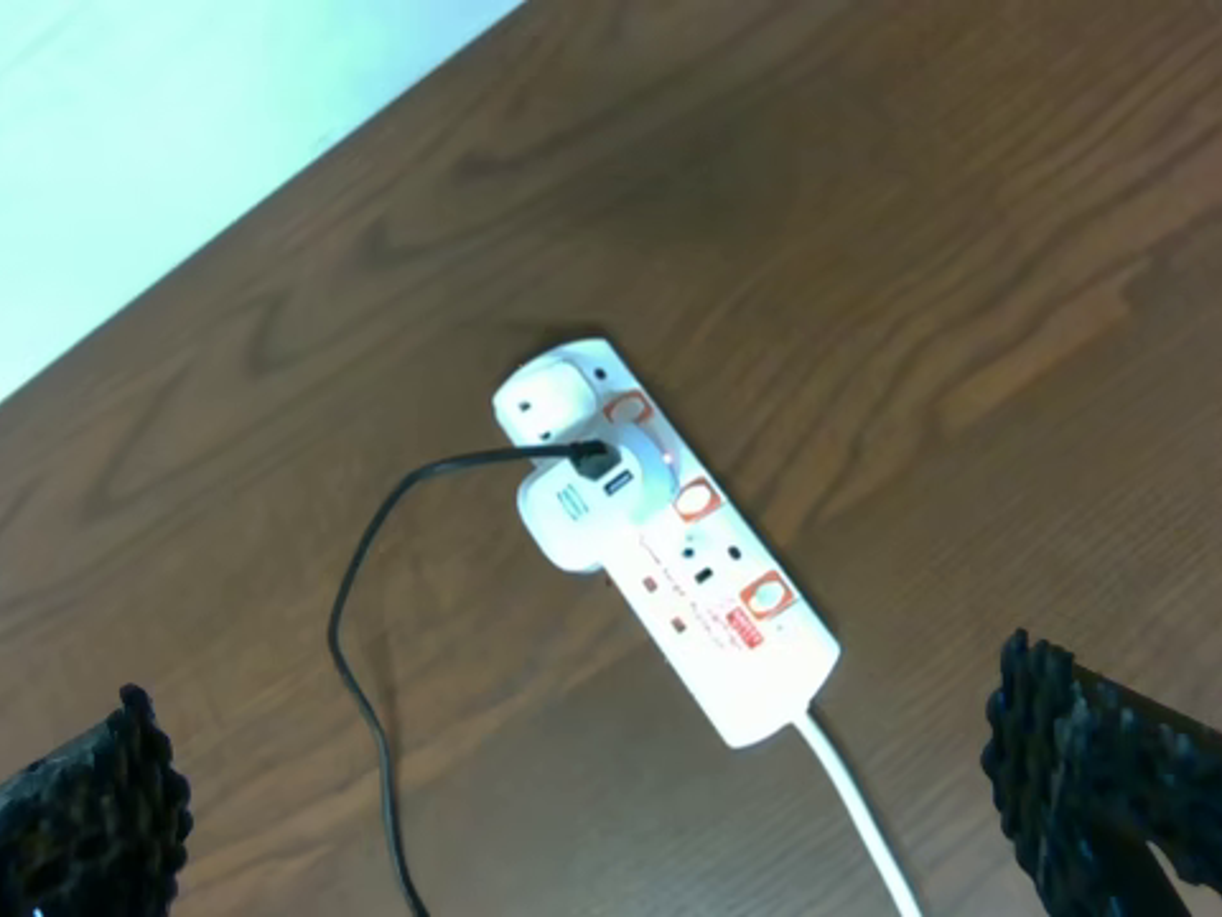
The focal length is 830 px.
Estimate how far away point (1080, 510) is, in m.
0.37
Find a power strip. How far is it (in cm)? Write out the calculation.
Location: (627, 510)
Endpoints: (517, 370), (893, 855)
Apparent size = √((893 − 517)² + (855 − 370)²) = 614 px
True size ≈ 28.0 cm
Distance from the camera = focal length × true size / apparent size = 830 × 28.0 / 614 = 37.9 cm
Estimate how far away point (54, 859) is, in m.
0.08
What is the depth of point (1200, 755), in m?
0.07
